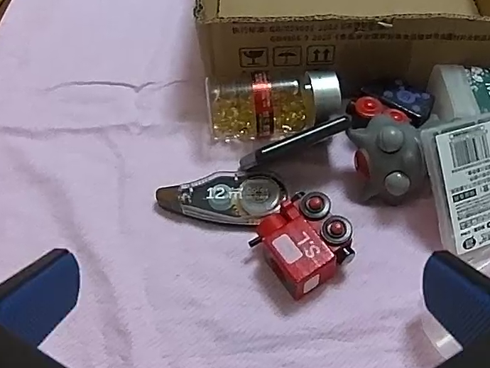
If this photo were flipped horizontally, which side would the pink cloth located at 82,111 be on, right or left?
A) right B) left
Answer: A)
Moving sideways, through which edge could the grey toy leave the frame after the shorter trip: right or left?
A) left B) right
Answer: B)
